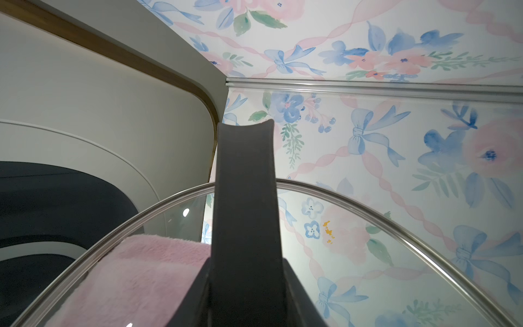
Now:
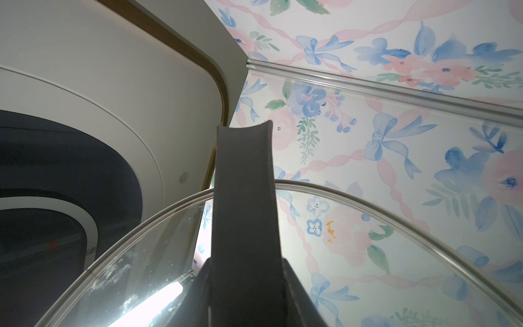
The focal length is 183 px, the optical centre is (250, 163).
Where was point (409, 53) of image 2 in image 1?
[366, 50]
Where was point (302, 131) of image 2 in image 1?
[287, 137]
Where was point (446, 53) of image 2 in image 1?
[398, 45]
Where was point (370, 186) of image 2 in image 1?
[359, 180]
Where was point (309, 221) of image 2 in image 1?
[306, 225]
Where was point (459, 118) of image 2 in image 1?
[430, 101]
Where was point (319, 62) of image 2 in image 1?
[290, 71]
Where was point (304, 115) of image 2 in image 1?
[286, 121]
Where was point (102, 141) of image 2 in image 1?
[98, 176]
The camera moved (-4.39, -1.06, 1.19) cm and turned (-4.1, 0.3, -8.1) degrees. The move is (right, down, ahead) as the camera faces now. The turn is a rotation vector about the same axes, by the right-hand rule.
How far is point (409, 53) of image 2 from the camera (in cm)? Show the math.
In image 1: (366, 50)
Lens distortion: small, but non-square pixels can throw off triangulation
Depth ≈ 40.3 cm
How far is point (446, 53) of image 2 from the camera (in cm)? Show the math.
In image 1: (398, 45)
Lens distortion: small, but non-square pixels can throw off triangulation
Depth ≈ 36.4 cm
